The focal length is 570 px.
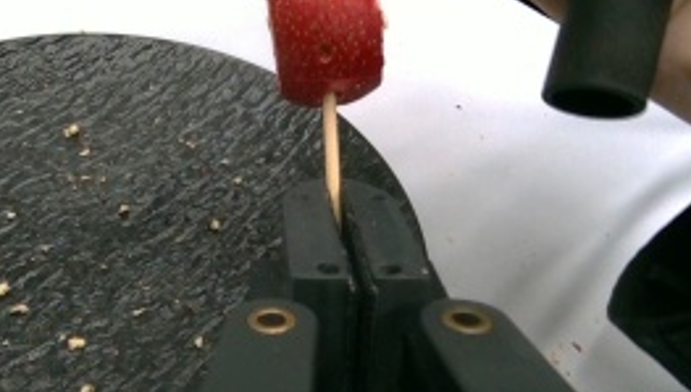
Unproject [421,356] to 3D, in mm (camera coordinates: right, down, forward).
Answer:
(9, 20, 73)

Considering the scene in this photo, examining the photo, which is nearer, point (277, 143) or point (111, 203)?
point (111, 203)

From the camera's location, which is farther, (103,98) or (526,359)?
(103,98)

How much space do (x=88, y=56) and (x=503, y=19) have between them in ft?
1.04

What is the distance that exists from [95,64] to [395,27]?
8.37 inches

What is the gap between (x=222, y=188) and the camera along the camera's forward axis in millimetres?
218

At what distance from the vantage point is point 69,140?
8.24 inches

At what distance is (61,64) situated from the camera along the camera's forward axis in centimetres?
22.9

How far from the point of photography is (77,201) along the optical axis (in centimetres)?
19.2

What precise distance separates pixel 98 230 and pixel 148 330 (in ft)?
0.14

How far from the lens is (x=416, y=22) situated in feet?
1.31

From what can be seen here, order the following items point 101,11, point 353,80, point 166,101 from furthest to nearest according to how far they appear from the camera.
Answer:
point 101,11
point 166,101
point 353,80

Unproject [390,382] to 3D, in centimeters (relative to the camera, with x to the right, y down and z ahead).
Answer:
(0.6, 2.6, 8.1)

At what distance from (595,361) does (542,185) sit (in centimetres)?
10.2

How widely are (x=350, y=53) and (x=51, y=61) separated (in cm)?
18.5

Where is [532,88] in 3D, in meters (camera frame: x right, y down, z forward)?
(0.116, -0.068, 0.378)

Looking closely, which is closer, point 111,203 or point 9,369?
point 9,369

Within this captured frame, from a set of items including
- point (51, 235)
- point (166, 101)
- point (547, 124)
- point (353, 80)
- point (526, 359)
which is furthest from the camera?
point (547, 124)

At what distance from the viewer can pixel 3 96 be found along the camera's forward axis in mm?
208

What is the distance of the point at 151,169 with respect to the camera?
21.4cm

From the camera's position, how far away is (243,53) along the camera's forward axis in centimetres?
30.9

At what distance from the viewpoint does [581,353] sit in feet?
0.75
